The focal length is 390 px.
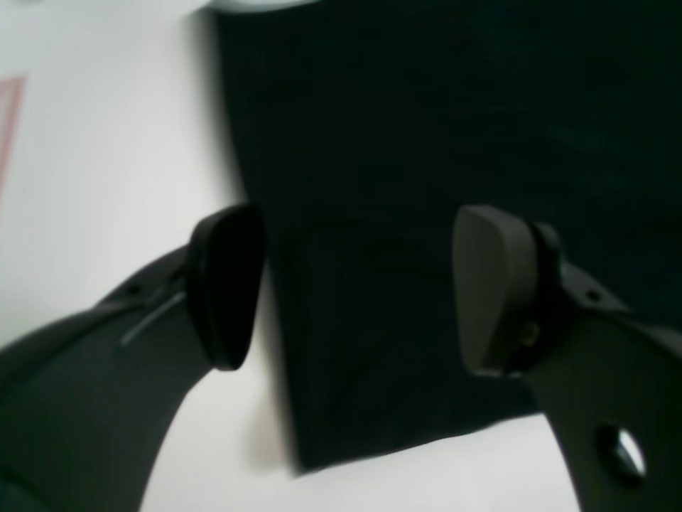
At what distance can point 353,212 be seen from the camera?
0.294 meters

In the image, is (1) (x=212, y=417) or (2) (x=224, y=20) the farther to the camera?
(2) (x=224, y=20)

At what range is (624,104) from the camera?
310mm

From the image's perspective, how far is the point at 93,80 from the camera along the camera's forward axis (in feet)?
1.073

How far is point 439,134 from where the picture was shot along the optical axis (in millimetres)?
316

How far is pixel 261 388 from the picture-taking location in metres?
0.261

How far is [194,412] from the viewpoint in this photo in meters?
0.258

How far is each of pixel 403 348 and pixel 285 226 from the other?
124 mm

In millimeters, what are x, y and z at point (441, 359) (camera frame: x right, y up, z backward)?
(69, -70, -258)

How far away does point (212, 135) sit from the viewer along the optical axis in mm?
310

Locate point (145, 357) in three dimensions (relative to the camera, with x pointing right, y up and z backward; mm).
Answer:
(-36, -19, -74)

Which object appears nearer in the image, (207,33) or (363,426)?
(363,426)

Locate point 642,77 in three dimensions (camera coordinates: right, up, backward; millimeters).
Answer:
(262, 155, -317)

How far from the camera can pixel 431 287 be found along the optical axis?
272 mm

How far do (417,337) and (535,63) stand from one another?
264mm

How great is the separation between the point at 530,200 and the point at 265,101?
229 mm

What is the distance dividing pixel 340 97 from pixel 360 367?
0.729 ft

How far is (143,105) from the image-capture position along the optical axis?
31.6 cm

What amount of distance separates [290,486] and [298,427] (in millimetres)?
35

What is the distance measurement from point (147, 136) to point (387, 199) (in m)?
0.191
